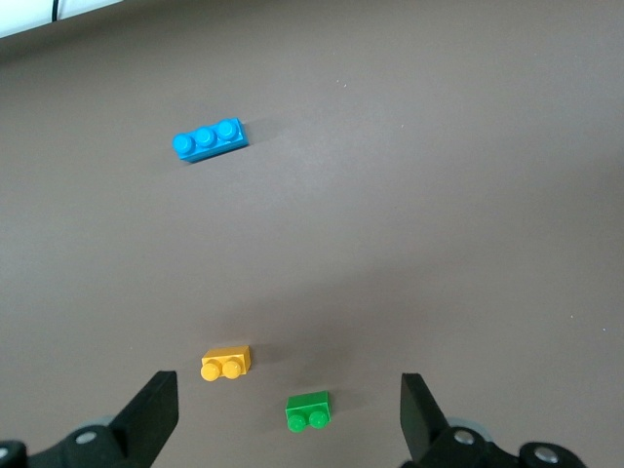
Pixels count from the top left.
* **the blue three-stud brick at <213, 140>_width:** 4.2 centimeters
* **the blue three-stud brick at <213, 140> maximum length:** 9.9 centimeters
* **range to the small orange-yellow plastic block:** 53.1 centimeters
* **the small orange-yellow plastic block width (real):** 6.7 centimeters
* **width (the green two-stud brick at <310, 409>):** 6.5 centimeters
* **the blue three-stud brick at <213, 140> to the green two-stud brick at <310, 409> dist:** 40.6 centimeters
